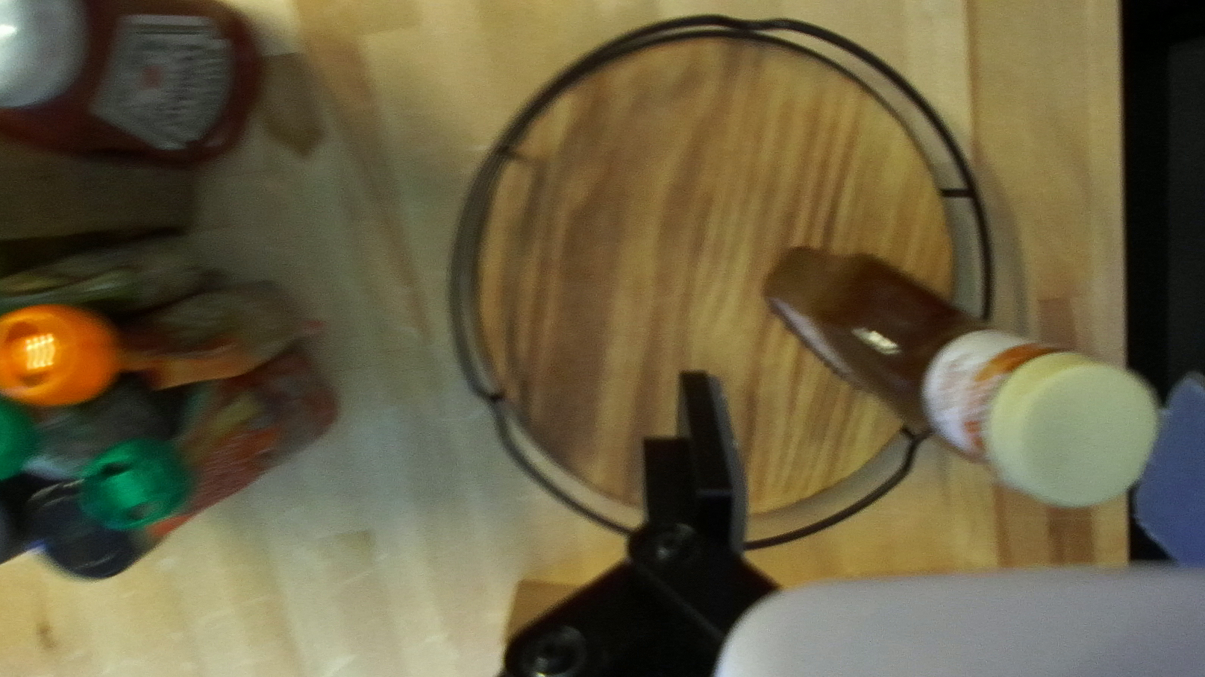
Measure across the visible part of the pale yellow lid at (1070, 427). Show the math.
Physical size ≈ 3.4 cm
Edges: (1046, 501), (1093, 360)
Size in the image = √((1093 - 1046)² + (501 - 360)²) = 149 px
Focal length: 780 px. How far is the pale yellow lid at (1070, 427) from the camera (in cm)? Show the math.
Distance = focal length · physical size / size in the image = 780 · 3.4 / 149 = 17.8 cm
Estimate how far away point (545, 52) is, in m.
0.369
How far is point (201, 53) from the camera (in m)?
0.321
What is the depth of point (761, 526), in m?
0.412
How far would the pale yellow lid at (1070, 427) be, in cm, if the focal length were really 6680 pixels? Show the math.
Distance = focal length · physical size / size in the image = 6680 · 3.4 / 149 = 152.4 cm
